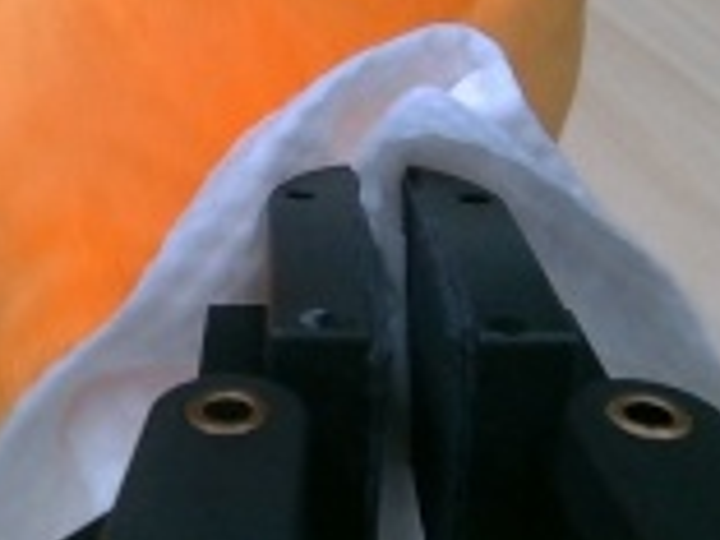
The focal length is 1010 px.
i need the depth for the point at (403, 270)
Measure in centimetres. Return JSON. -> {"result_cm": 10.0}
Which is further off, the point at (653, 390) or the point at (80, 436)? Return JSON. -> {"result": "point at (80, 436)"}
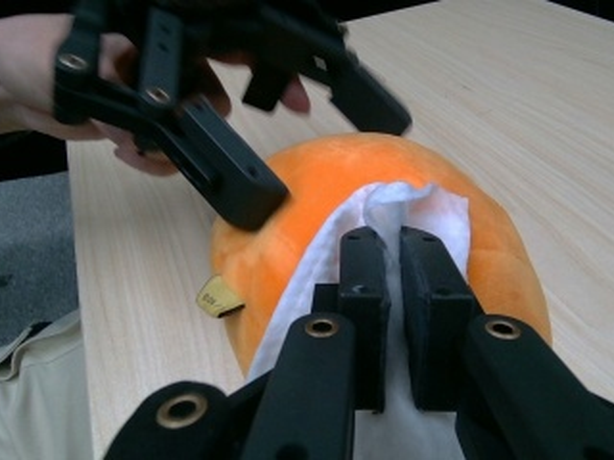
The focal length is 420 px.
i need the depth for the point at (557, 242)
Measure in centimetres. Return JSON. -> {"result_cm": 23.5}
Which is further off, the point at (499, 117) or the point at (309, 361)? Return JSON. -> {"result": "point at (499, 117)"}
